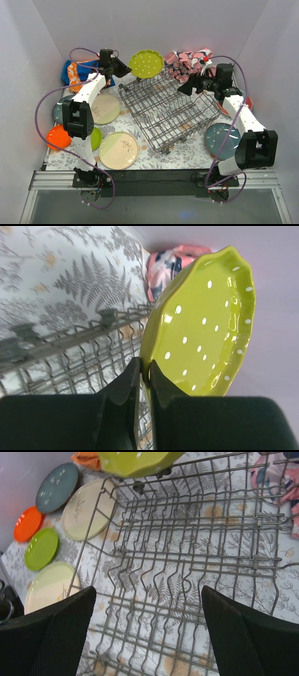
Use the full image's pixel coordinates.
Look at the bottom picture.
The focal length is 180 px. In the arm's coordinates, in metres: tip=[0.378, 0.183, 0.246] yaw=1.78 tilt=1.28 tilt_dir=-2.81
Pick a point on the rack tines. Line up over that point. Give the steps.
Rack tines: at (183, 579)
Spot straight below the gripper: (195, 618)
Error right in the picture ≈ -0.018 m
Error up in the picture ≈ 0.078 m
Picture right, in the arm's axes = (cos(yaw), sin(yaw)) = (cos(1.78), sin(1.78)) = (-0.208, 0.978)
Picture up, in the arm's axes = (-sin(yaw), cos(yaw)) = (-0.978, -0.208)
Move = error right · picture right + error up · picture up = -0.018 · (-0.208, 0.978) + 0.078 · (-0.978, -0.208) = (-0.073, -0.034) m
New position = tip + move = (0.378, 0.183) + (-0.073, -0.034) = (0.305, 0.149) m
Length of the move = √((-0.073)² + (-0.034)²) = 0.081 m
Lined up to begin with (within 0.02 m)? 0.081 ≥ 0.02, so no
